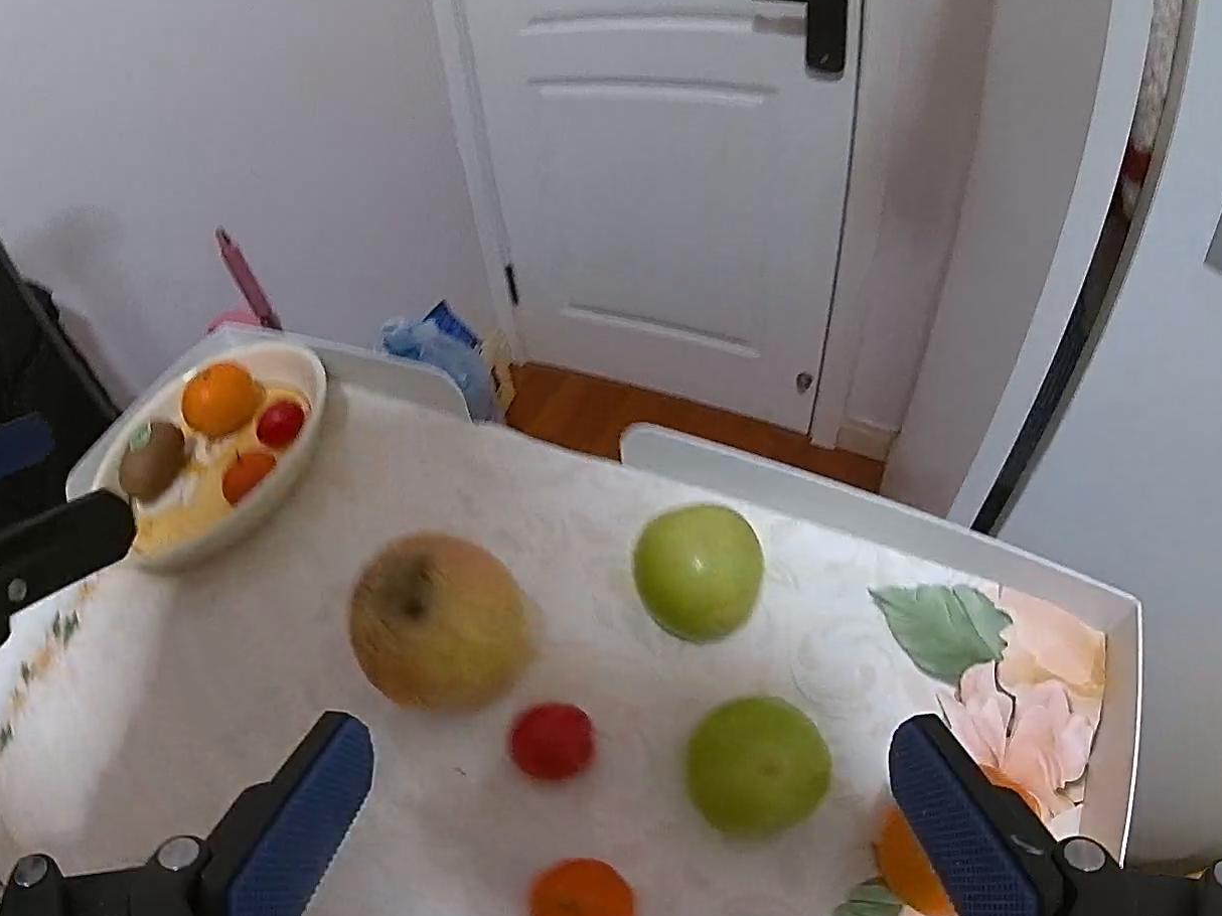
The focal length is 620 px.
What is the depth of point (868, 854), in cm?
20.0
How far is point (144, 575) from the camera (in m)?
0.31
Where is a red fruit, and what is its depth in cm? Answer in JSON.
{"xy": [554, 747], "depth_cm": 21.6}
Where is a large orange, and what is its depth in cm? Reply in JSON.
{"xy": [906, 870], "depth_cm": 16.9}
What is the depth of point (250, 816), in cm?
7.0
